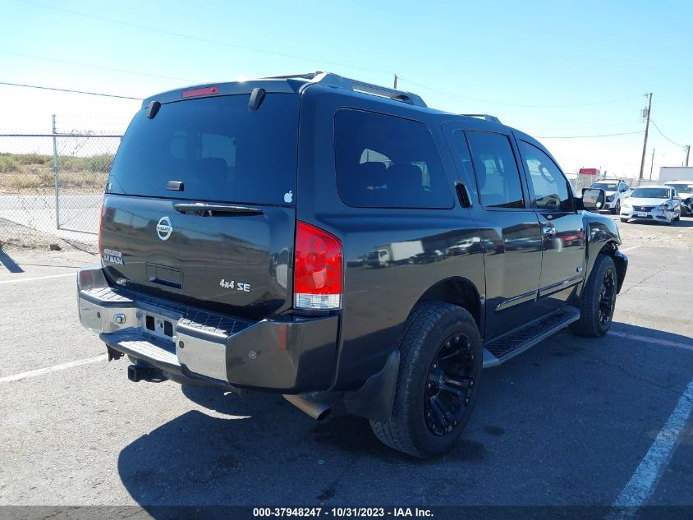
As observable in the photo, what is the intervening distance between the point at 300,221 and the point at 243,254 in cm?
34

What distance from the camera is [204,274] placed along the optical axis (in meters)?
2.84

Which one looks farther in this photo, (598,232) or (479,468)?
(598,232)

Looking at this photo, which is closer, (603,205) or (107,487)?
(107,487)

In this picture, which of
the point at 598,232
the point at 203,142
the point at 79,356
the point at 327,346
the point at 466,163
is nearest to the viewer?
the point at 327,346

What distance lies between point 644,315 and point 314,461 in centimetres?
547

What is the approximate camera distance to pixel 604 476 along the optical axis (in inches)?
122

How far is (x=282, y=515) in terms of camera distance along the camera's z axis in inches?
104

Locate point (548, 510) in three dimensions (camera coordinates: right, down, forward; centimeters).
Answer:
(100, 124, 275)

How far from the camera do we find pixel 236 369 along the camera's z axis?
254cm

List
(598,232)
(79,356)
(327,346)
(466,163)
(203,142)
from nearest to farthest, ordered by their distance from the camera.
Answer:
(327,346) → (203,142) → (466,163) → (79,356) → (598,232)

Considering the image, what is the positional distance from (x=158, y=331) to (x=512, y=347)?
2426mm

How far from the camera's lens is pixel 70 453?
3.14 m

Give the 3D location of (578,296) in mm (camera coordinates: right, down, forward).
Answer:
(2263, 352, 5428)

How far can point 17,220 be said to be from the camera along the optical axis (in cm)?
1357

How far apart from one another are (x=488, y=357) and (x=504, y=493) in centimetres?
94

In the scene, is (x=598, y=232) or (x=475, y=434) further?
(x=598, y=232)

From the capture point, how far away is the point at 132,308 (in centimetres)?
312

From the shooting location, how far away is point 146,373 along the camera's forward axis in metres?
3.09

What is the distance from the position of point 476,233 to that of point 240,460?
195 centimetres

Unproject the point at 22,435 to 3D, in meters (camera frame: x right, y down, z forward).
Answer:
(-1.93, 1.05, 3.32)

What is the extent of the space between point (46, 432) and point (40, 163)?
3660 centimetres

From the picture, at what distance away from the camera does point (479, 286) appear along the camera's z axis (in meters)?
3.56
